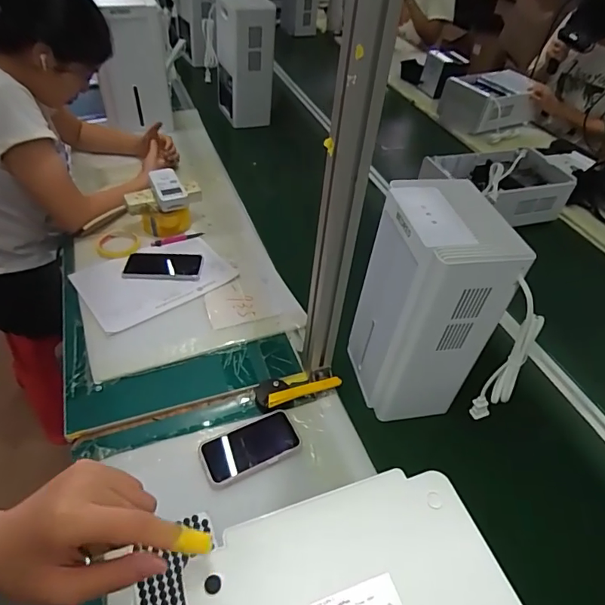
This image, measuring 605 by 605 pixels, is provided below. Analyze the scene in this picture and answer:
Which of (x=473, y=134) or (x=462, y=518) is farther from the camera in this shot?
(x=473, y=134)

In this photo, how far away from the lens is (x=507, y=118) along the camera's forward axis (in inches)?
65.41

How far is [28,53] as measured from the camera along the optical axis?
950 millimetres

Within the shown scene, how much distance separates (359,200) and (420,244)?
0.094m

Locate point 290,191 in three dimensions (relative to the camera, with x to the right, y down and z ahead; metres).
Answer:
(-0.034, -0.321, 1.316)

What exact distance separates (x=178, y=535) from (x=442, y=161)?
46.36 inches

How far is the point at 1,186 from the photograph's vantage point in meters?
0.988

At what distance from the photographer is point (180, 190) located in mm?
1023

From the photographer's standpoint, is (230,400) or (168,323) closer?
(230,400)

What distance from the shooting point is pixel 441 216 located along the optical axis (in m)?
0.603

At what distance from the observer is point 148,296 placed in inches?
36.33

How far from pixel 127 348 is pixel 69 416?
0.479 ft

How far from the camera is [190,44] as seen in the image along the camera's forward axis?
2.073 metres

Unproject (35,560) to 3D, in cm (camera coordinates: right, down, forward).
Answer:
(-15.3, 14.9, 26.3)

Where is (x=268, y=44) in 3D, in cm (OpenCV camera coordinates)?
(-10.4, -78.5, 138.8)

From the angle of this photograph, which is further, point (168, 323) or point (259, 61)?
point (259, 61)

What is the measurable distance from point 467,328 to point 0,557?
22.19 inches

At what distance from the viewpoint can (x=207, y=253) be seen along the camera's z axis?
1043 millimetres

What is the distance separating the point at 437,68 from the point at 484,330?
1576mm

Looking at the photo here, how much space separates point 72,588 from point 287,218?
44.98 inches

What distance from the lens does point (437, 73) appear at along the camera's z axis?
6.073 ft

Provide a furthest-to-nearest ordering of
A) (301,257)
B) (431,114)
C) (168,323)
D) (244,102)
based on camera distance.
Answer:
(431,114) → (244,102) → (301,257) → (168,323)

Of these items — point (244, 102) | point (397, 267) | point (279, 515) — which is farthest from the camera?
point (244, 102)
